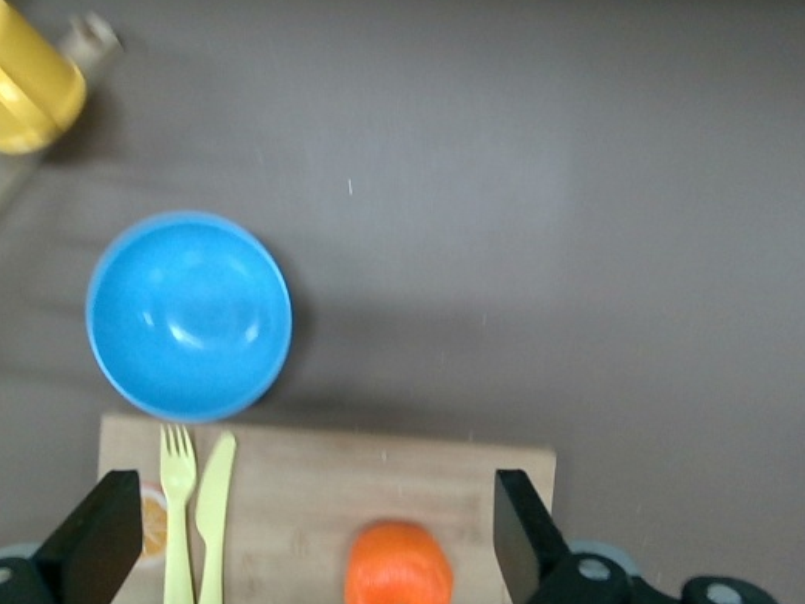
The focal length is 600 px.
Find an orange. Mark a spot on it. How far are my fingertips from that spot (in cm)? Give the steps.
Where the fingertips would meet: pixel (319, 483), depth ≈ 16.4 cm
Orange: pixel (399, 573), depth ≈ 38.2 cm
Forward = object depth - fingertip depth = 38.2 - 16.4 = 21.8 cm
Right of the fingertips ≈ 3.7 cm
Down from the fingertips ≈ 14.2 cm
Total distance = √(forward² + right² + down²) = √(21.8² + 3.7² + 14.2²) = 26.3 cm
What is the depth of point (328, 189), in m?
0.444
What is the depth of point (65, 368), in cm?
45.1
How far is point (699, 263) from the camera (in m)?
0.435
